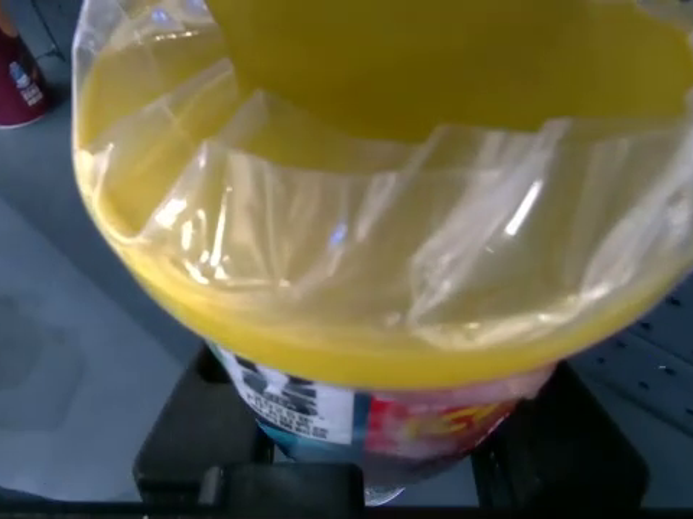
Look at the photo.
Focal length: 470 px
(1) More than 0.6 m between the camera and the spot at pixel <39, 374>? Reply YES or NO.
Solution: NO
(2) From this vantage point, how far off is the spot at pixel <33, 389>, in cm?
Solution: about 27 cm
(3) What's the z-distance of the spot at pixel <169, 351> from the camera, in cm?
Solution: about 29 cm
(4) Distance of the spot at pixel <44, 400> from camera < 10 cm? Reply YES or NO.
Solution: NO
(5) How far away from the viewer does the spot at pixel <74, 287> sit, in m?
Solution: about 0.31 m
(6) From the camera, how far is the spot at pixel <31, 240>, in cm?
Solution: about 34 cm
